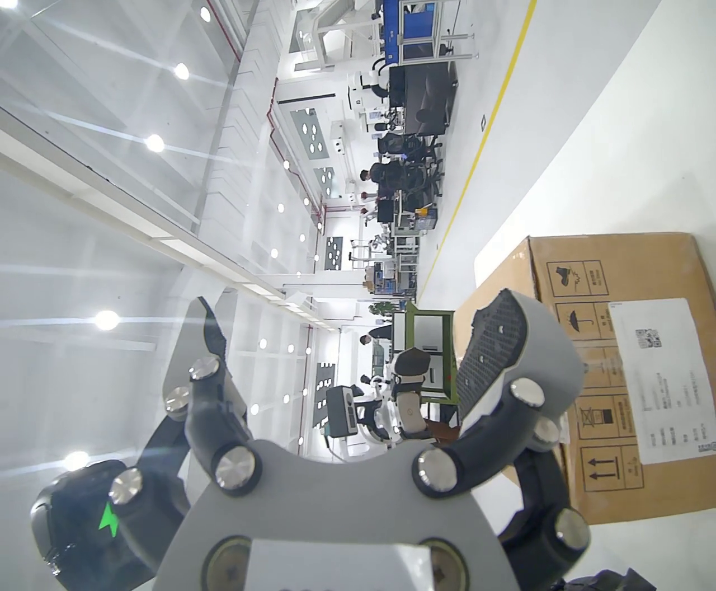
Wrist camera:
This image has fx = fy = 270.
Pixel (565, 231) appears at a camera distance of 41.7 cm.
The range from the camera to pixel (452, 198) is 378.4 cm.
Pixel (611, 339) sits 21.1 cm from the camera.
Depth-wise, of pixel (597, 346) and pixel (334, 400), the nearer is pixel (597, 346).
